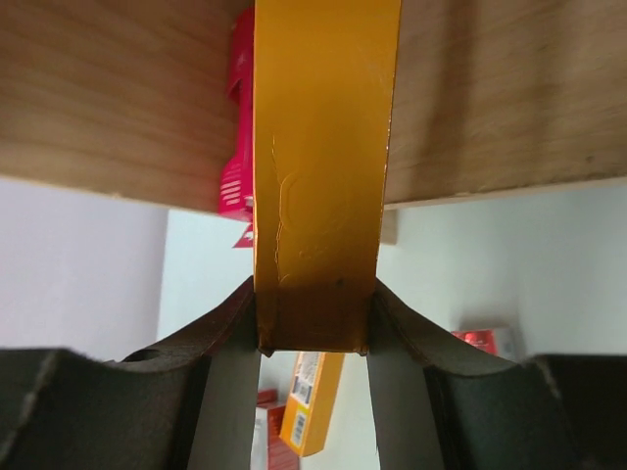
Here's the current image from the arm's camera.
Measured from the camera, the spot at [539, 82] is 17 cm away.
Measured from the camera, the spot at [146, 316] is 94 cm away.
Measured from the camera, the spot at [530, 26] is 18 cm away.
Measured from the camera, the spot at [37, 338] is 79 cm away.
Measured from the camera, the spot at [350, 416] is 49 cm away.
